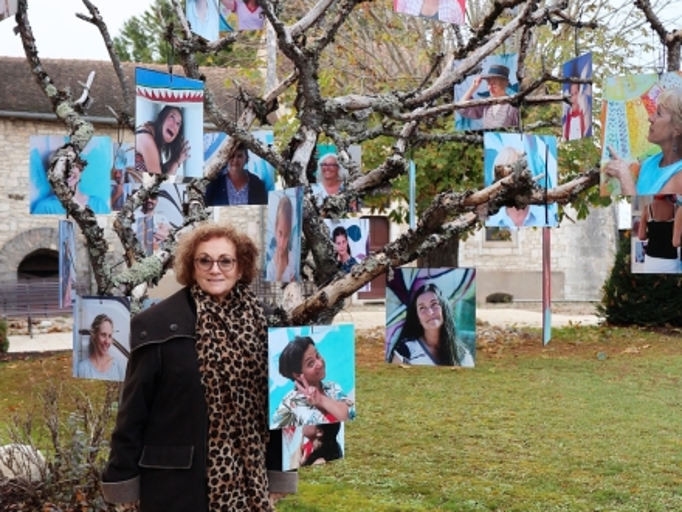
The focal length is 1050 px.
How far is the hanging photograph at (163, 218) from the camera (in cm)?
502.3
